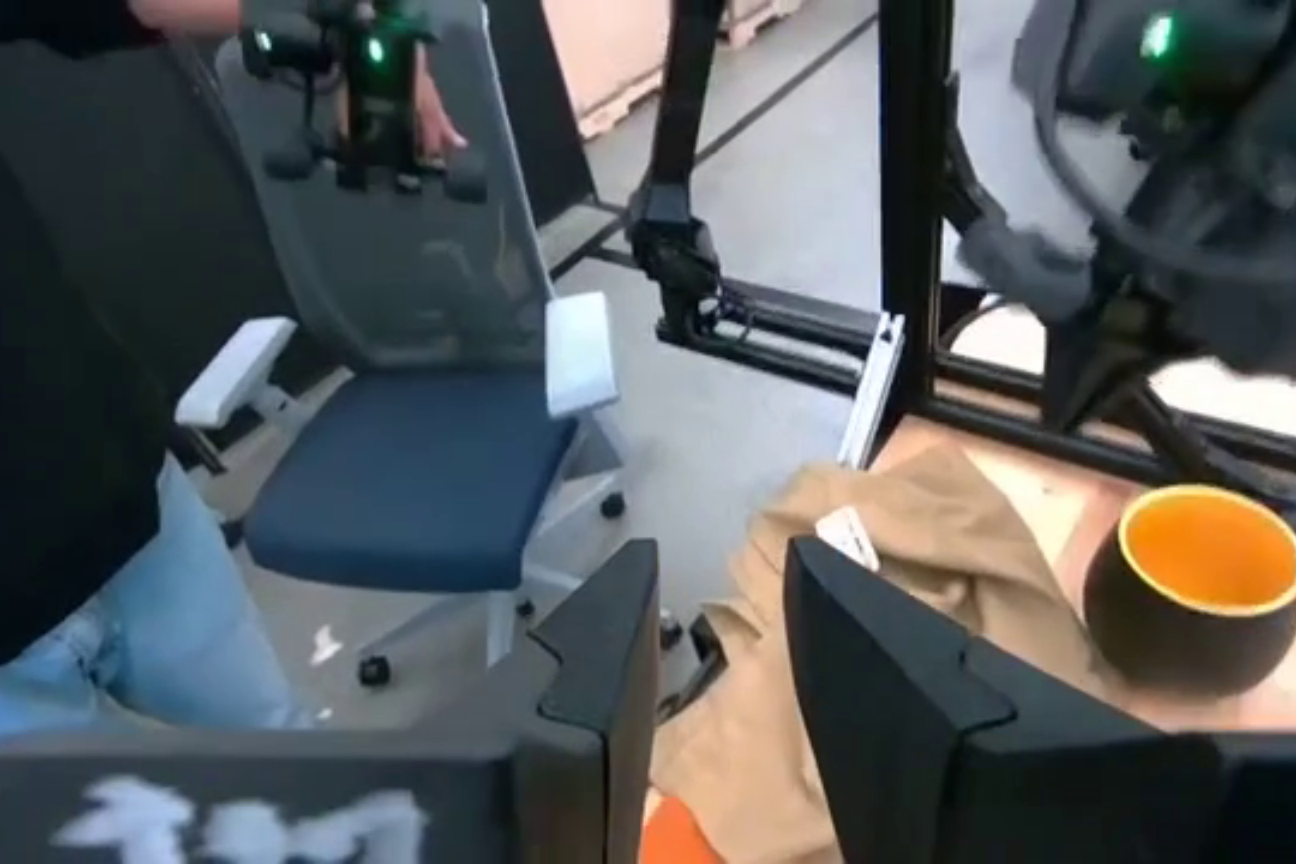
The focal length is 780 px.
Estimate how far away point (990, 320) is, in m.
0.745
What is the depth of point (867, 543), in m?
0.579
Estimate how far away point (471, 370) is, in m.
1.487
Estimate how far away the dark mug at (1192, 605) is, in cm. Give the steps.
Actual size ≈ 12.0 cm
Endpoints: (1177, 690), (1213, 489)
Size in the image = √((1213 - 1177)² + (690 - 489)²) = 204 px
Distance from the camera = focal length · actual size / size in the image = 780 · 12.0 / 204 = 45.9 cm
